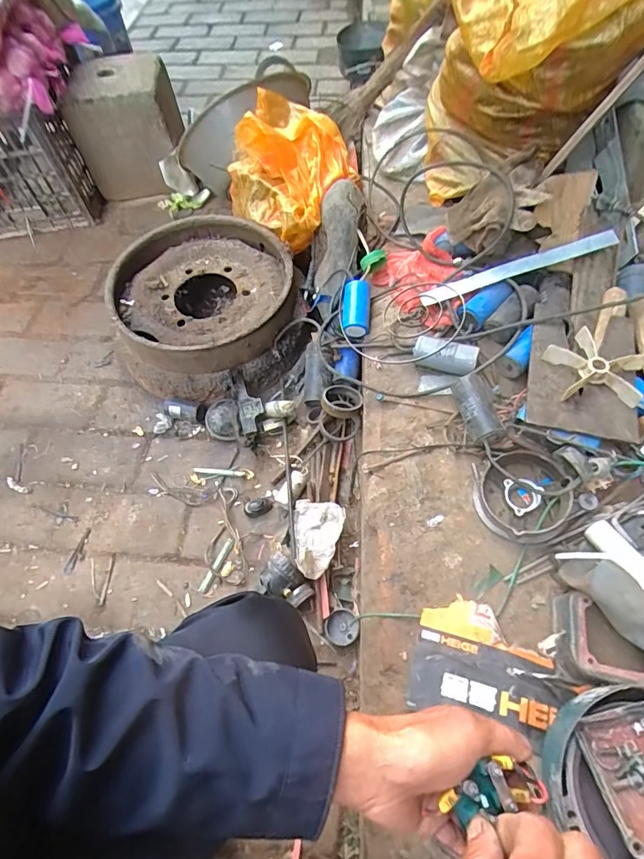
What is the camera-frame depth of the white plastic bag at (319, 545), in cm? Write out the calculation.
Edges: (321, 502), (314, 580)
Actual size across the line of sight: about 13.6 cm
Size in the image = sqrt((321 - 314)^2 + (580 - 502)^2) = 78 px
Focal length: about 460 px
Depth = focal length * actual size / size in the image = 460 * 13.6 / 78 = 80.2 cm
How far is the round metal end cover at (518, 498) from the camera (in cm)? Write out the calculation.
Edges: (472, 487), (578, 486)
Actual size across the line of sight: about 15.1 cm
Size in the image = sqrt((578 - 472)^2 + (487 - 486)^2) = 106 px
Depth = focal length * actual size / size in the image = 460 * 15.1 / 106 = 65.5 cm
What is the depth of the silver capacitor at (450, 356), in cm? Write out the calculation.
Edges: (412, 349), (478, 364)
Actual size across the line of sight: about 11.2 cm
Size in the image = sqrt((478 - 412)^2 + (364 - 349)^2) = 68 px
Depth = focal length * actual size / size in the image = 460 * 11.2 / 68 = 75.8 cm
